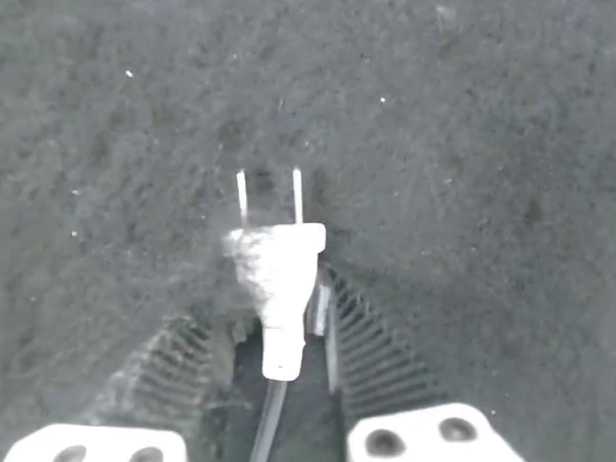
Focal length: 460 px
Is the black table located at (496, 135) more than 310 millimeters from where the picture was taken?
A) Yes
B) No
B
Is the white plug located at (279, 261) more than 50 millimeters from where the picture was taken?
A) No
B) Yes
B
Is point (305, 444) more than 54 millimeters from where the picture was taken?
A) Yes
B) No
A
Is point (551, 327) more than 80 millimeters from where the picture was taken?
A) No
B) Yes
B
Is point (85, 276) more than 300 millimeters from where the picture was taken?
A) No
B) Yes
A
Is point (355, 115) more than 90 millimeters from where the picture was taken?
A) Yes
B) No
A
